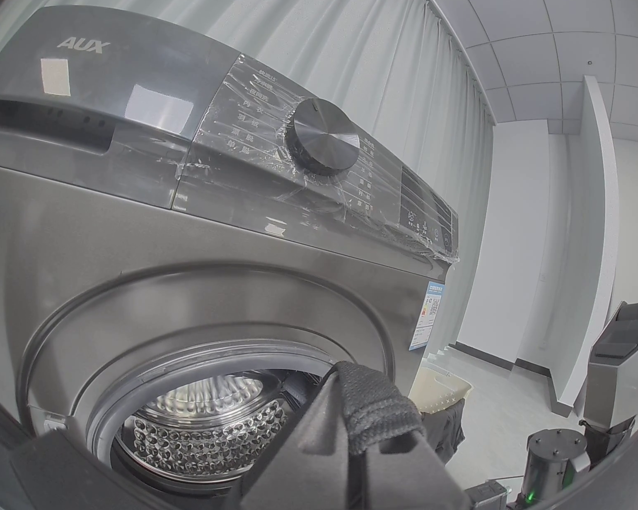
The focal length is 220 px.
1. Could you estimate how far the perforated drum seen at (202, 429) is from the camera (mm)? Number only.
326
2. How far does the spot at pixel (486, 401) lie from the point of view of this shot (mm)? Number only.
980
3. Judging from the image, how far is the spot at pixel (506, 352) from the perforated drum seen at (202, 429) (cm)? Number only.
254.9
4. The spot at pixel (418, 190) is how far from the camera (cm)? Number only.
24.1
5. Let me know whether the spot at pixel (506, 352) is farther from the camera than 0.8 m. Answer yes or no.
Yes
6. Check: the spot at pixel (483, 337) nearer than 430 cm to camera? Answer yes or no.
Yes
